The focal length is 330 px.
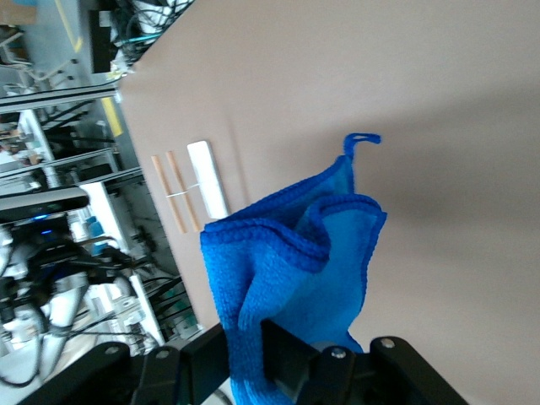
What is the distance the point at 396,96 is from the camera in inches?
19.33

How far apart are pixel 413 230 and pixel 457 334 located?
0.636 feet

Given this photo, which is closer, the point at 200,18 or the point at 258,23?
the point at 258,23

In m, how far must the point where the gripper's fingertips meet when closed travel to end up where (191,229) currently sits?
1.090

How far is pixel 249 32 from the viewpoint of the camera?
2.159 feet

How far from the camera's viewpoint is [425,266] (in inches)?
21.80

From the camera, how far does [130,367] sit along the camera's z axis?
10.6cm

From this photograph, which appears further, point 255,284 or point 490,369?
point 490,369

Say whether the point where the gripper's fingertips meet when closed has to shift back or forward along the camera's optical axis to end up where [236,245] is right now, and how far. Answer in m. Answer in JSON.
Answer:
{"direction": "back", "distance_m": 0.029}

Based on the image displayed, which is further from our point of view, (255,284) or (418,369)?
(255,284)

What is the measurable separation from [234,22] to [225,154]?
0.316 meters

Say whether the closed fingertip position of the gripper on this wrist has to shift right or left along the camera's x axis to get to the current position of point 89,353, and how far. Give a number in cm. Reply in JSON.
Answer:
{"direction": "left", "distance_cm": 4.7}

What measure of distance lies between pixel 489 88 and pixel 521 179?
12.2 cm

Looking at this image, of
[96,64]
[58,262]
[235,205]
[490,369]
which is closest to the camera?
[58,262]

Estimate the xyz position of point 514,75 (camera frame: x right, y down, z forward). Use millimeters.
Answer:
(286, -152, 382)

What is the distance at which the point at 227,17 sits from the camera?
0.690 m

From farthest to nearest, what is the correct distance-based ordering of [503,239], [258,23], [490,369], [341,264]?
[258,23] > [490,369] > [503,239] > [341,264]

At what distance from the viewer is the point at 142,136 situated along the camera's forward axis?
49.47 inches

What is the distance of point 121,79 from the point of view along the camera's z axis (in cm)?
122.7

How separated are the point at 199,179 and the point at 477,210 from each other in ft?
2.463

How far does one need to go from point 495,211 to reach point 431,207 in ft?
0.286

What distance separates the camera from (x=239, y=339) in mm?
136

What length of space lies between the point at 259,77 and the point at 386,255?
0.437 metres

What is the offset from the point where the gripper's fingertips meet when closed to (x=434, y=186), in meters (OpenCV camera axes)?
(0.260, -0.086, 0.333)

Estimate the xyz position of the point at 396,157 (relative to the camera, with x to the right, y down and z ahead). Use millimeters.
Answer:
(200, -75, 525)

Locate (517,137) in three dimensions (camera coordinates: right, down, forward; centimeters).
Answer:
(30.4, -8.2, 40.0)

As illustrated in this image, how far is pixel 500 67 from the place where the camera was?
1.275ft
